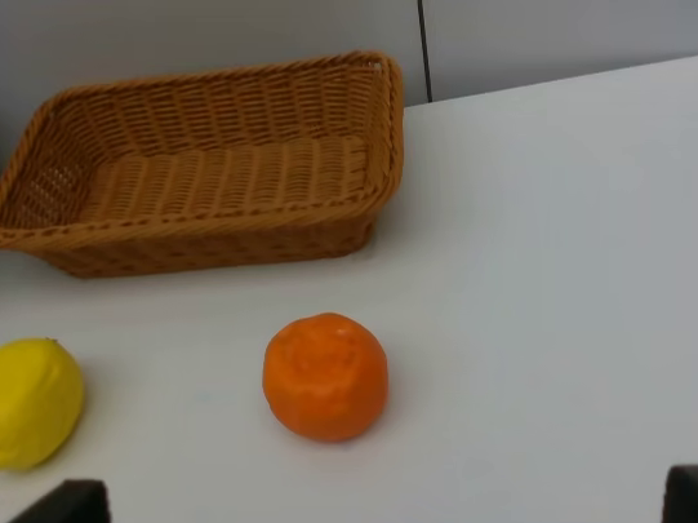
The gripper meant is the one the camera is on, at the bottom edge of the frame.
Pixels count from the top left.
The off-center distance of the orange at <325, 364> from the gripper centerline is 2 centimetres to the left.
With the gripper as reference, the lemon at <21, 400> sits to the left.
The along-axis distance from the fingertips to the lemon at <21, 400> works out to 29 centimetres.
